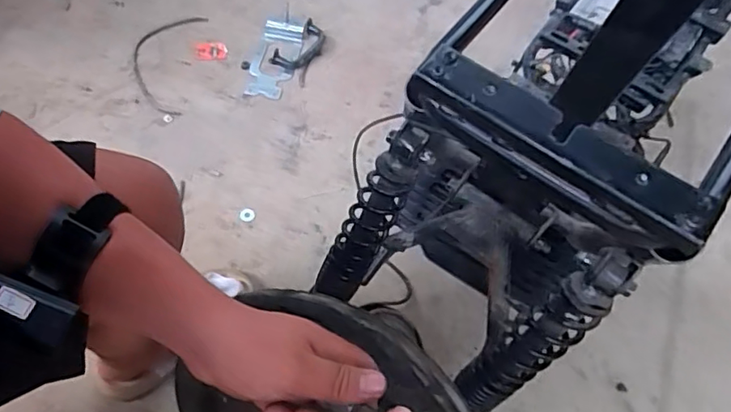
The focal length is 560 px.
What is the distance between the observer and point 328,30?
136.1cm

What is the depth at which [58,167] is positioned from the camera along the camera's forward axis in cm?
35.2

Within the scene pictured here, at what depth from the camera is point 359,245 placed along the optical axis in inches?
23.07

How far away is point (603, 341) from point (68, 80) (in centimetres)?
115.8

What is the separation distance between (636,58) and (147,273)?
1.752 ft

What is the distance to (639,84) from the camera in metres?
0.91

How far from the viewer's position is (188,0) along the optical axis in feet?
4.47

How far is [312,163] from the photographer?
1120 millimetres

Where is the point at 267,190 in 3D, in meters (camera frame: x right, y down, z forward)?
(-0.195, -0.031, 1.074)

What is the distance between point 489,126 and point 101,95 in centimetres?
101.6

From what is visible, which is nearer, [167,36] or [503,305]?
[503,305]

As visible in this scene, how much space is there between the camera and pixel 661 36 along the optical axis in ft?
1.95

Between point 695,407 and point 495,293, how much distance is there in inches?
17.63

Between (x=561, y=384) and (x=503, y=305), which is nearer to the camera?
(x=503, y=305)

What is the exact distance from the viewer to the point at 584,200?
402mm

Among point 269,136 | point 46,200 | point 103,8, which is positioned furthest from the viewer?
point 103,8

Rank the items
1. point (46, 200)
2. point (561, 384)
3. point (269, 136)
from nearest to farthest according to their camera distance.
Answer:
point (46, 200) → point (561, 384) → point (269, 136)

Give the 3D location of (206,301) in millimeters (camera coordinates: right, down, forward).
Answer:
(-105, 62, 352)

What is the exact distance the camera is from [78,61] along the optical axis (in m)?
1.20

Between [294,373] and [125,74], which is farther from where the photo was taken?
[125,74]

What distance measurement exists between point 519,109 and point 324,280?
320mm

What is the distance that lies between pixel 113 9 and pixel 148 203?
107.3 centimetres

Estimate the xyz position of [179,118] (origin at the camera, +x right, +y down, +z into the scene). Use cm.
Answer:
(-39.7, -18.6, 114.0)
